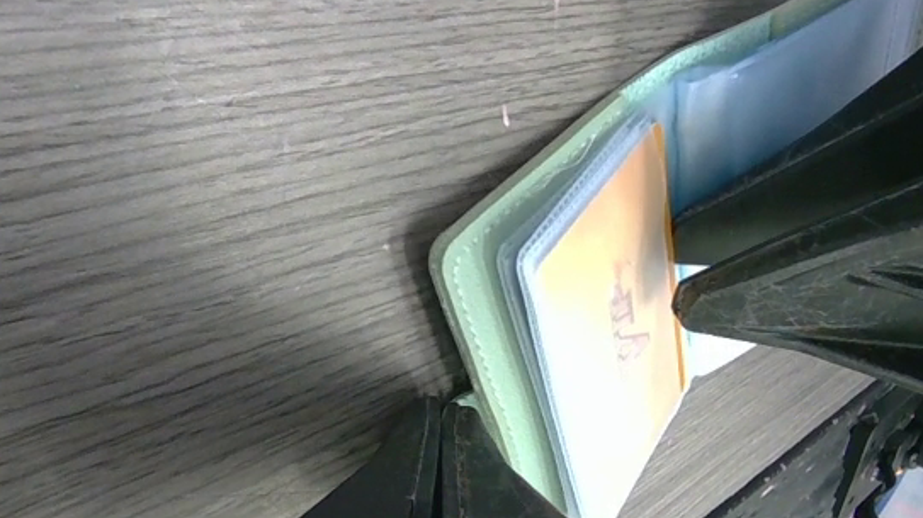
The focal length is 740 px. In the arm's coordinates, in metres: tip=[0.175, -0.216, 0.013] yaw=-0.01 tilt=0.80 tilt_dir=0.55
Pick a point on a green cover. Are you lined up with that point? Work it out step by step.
Green cover: at (475, 299)
Where the gripper would land if lowered straight down: (424, 409)
Gap right in the image ~ 0.007 m
Gap up in the image ~ 0.025 m
Image right, in the arm's axes = (cos(yaw), sin(yaw)) = (cos(-0.01), sin(-0.01)) = (1.000, -0.010)
Image up, in the arm's axes = (-sin(yaw), cos(yaw)) = (0.010, 1.000)
Move = gap right * image right + gap up * image up = 0.007 * (1.000, -0.010) + 0.025 * (0.010, 1.000) = (0.007, 0.025) m
Goal = tip + move = (0.175, -0.216) + (0.007, 0.025) = (0.182, -0.191) m
Distance to move = sqrt(0.007**2 + 0.025**2) = 0.026 m
Lined up (within 0.02 m)? 0.026 >= 0.02, so no
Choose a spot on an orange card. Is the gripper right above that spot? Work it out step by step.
Orange card: at (605, 316)
Where the gripper would land if lowered straight down: (424, 409)
Gap right in the image ~ 0.043 m
Gap up in the image ~ 0.011 m
Image right, in the arm's axes = (cos(yaw), sin(yaw)) = (cos(-0.01), sin(-0.01)) = (1.000, -0.010)
Image up, in the arm's axes = (-sin(yaw), cos(yaw)) = (0.010, 1.000)
Move = gap right * image right + gap up * image up = 0.043 * (1.000, -0.010) + 0.011 * (0.010, 1.000) = (0.043, 0.011) m
Goal = tip + move = (0.175, -0.216) + (0.043, 0.011) = (0.218, -0.205) m
Distance to move = sqrt(0.043**2 + 0.011**2) = 0.044 m
Lined up (within 0.02 m)? 0.044 >= 0.02, so no
